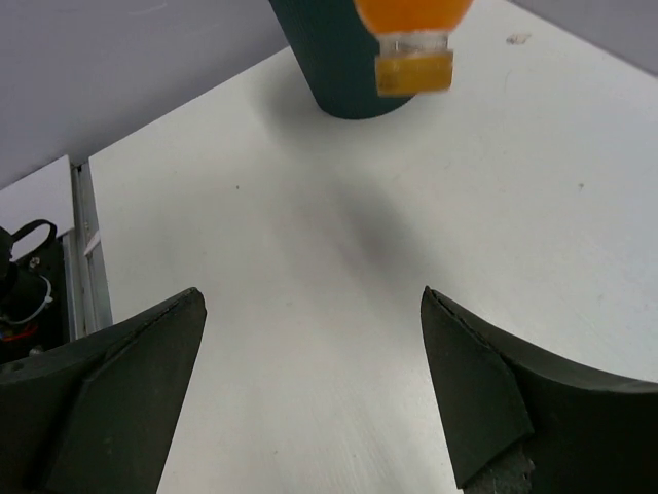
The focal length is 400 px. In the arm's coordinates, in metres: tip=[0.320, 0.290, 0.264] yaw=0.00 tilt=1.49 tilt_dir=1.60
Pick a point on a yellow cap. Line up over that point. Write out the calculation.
Yellow cap: at (403, 76)
Spot straight below the gripper: (388, 428)
Error right in the image ~ 0.045 m
Error up in the image ~ 0.126 m
Image right, in the arm's axes = (cos(yaw), sin(yaw)) = (cos(0.00), sin(0.00)) = (1.000, 0.000)
Image up, in the arm's axes = (-sin(yaw), cos(yaw)) = (0.000, 1.000)
Move = error right * image right + error up * image up = 0.045 * (1.000, 0.000) + 0.126 * (0.000, 1.000) = (0.045, 0.126) m
New position = tip + move = (0.320, 0.290) + (0.045, 0.126) = (0.365, 0.416) m
Length of the move = sqrt(0.045**2 + 0.126**2) = 0.134 m
Lined up before moving (within 0.02 m)? 0.134 >= 0.02, so no
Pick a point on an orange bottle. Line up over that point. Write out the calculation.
Orange bottle: at (412, 30)
Spot straight below the gripper: (388, 428)
Error right in the image ~ 0.052 m
Error up in the image ~ 0.136 m
Image right, in the arm's axes = (cos(yaw), sin(yaw)) = (cos(0.00), sin(0.00)) = (1.000, 0.000)
Image up, in the arm's axes = (-sin(yaw), cos(yaw)) = (0.000, 1.000)
Move = error right * image right + error up * image up = 0.052 * (1.000, 0.000) + 0.136 * (0.000, 1.000) = (0.052, 0.136) m
New position = tip + move = (0.320, 0.290) + (0.052, 0.136) = (0.372, 0.426) m
Length of the move = sqrt(0.052**2 + 0.136**2) = 0.146 m
Lined up before moving (within 0.02 m)? 0.146 >= 0.02, so no
